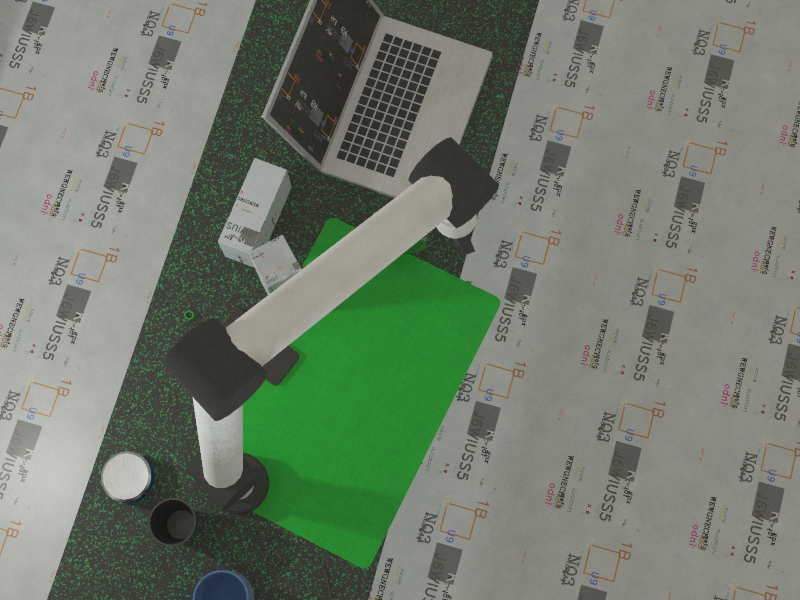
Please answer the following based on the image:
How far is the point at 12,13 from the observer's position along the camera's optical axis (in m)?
2.979

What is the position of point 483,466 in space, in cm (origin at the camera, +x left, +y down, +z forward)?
(-19.1, 38.2, 271.3)

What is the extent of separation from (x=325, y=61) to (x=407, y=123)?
192 mm

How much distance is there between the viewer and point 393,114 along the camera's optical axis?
2.179 metres

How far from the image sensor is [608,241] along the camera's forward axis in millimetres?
2842

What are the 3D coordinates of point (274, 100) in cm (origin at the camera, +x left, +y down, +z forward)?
(21.2, -33.7, 199.6)

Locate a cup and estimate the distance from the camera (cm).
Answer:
(172, 522), 201.1 cm

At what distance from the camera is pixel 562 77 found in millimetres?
2943

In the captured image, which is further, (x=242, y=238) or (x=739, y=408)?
(x=739, y=408)

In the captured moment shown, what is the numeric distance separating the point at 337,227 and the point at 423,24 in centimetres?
43.1

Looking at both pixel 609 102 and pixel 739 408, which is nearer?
pixel 739 408

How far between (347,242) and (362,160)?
2.554ft

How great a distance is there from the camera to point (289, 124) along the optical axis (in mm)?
2044

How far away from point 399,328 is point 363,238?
2.313 feet

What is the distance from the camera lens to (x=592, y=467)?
2.714 meters

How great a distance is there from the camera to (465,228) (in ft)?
5.337

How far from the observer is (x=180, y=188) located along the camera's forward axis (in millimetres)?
2870

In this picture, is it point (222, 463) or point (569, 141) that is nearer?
point (222, 463)
